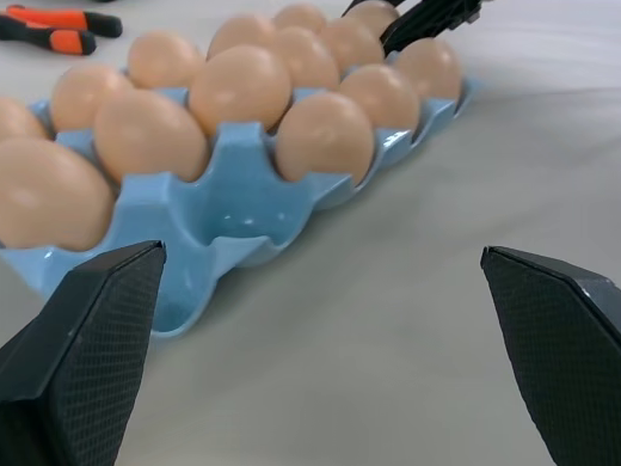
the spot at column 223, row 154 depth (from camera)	19 cm.
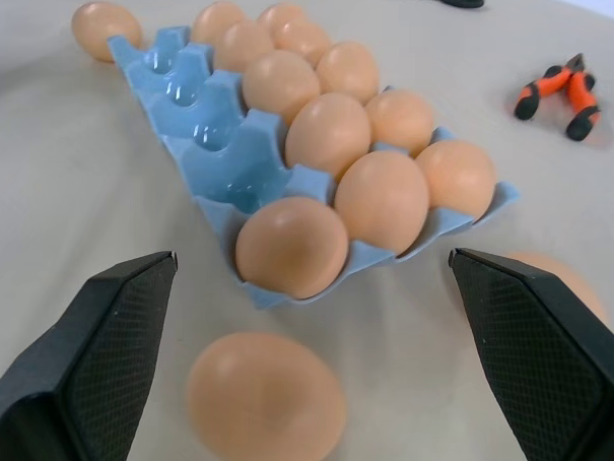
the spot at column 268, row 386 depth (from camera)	13 cm.
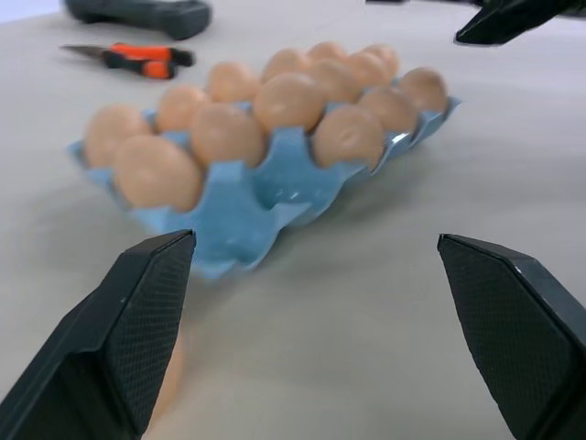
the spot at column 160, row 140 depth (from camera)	18 cm.
